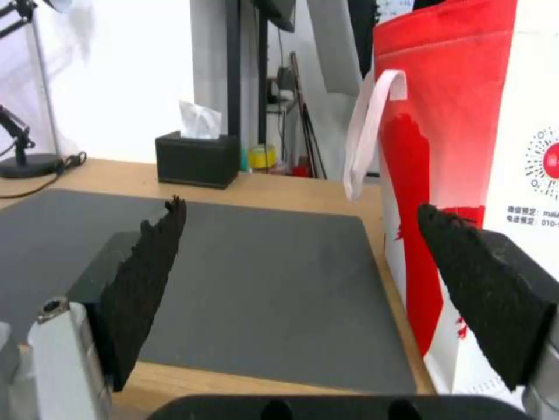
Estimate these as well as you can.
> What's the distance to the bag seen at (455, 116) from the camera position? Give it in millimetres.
It's about 251 mm away.
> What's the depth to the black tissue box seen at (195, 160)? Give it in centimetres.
Looks like 76.6 cm.
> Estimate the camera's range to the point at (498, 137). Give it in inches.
It's 9.0 in away.
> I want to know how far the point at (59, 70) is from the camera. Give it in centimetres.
The camera is 94.0 cm from the point at (59, 70).
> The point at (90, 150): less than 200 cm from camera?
Yes.
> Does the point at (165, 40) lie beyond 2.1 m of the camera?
No.
